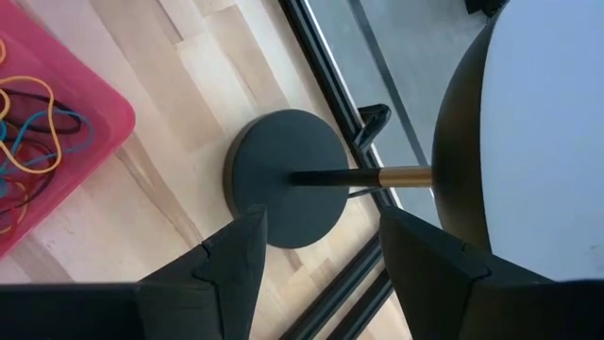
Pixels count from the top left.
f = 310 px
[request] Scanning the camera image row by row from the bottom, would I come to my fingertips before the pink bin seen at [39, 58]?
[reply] Yes
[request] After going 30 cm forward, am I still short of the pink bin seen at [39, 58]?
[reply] No
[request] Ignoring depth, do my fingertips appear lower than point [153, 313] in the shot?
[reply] No
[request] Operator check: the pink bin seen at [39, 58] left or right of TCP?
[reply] Left
